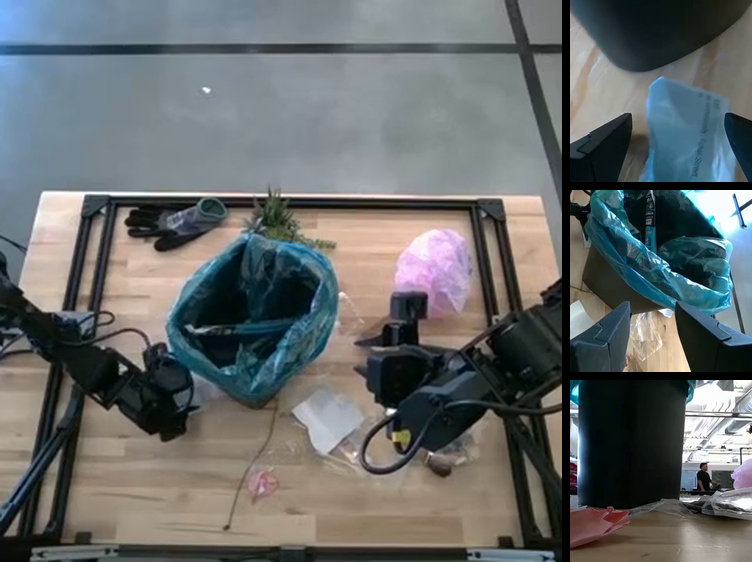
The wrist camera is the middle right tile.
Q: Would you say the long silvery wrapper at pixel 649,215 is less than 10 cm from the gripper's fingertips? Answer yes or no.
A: No
